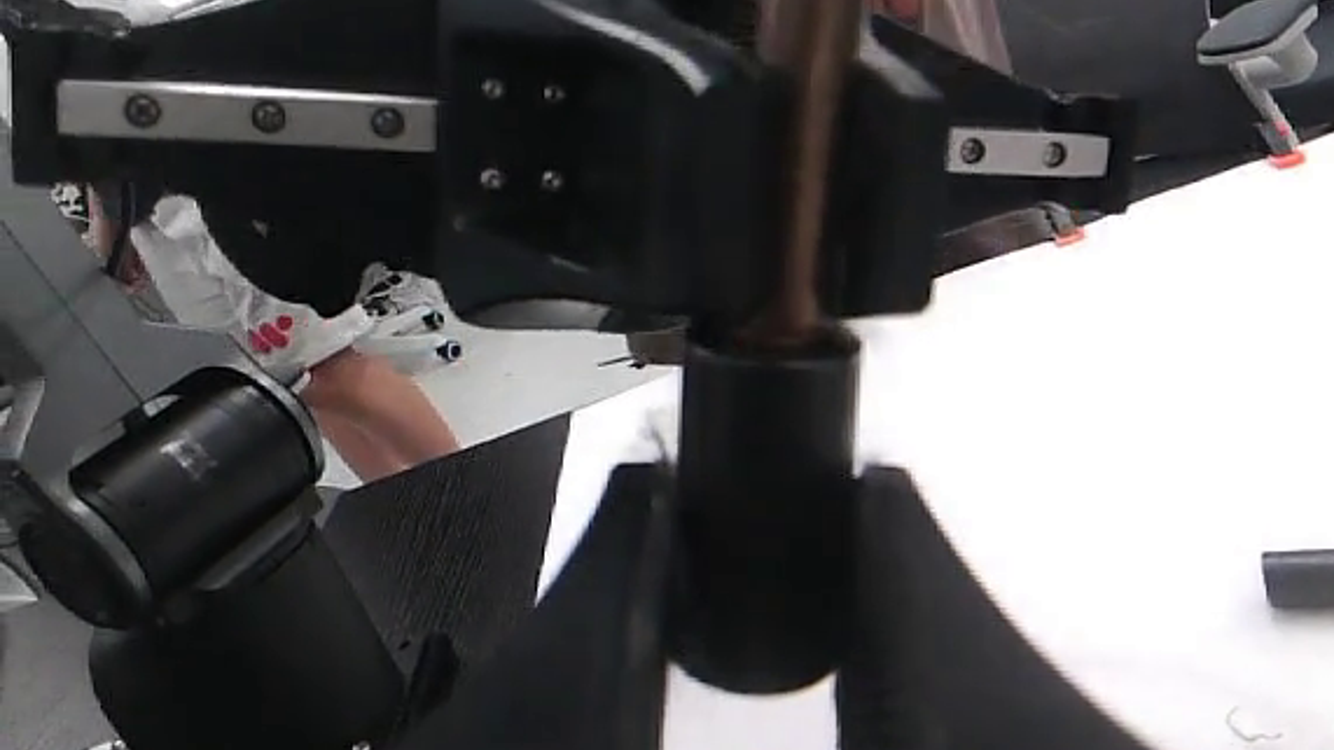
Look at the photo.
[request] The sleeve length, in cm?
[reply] 3 cm
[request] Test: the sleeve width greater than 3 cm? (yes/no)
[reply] no
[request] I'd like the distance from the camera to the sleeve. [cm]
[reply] 10 cm
